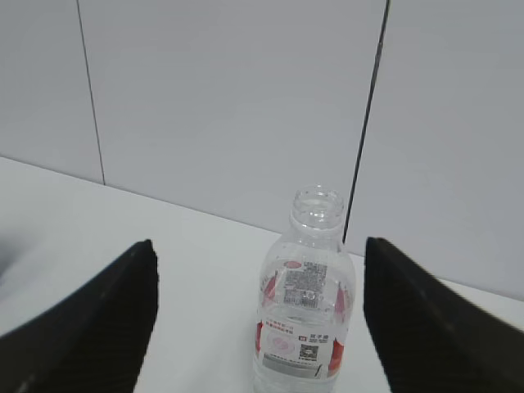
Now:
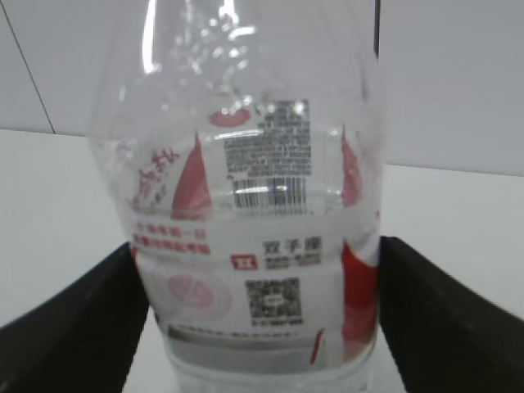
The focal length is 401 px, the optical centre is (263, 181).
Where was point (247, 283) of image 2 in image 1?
[301, 345]
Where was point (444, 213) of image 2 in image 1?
hidden
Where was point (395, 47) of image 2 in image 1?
[365, 186]
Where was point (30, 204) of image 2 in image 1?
[99, 247]
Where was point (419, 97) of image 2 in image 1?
[376, 218]
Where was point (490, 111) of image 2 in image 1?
[418, 235]
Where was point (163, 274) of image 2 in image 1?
[271, 338]
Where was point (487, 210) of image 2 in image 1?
hidden
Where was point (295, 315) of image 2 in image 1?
[314, 358]
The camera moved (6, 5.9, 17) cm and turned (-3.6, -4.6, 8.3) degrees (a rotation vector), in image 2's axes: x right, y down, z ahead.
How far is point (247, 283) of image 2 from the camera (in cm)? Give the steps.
Match in image 1: (301, 345)
Lens distortion: small
Corrected for the turn = (301, 345) rotated by (3.6, 4.6, -8.3) degrees = (354, 309)
Parallax in x = 354 − 247 = 107 px
Pixels from centre = 354 − 263 = 91 px
Depth = (focal length × move right − pixels from centre × move ahead) ÷ parallax = (401 × 6 − 91 × 17) ÷ 107 = (2406 − 1547) ÷ 107 = 859 ÷ 107 = 8.0 cm
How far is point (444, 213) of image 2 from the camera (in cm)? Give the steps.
Match in image 1: hidden, so can't triangulate
Depth ≈ 30.7 cm
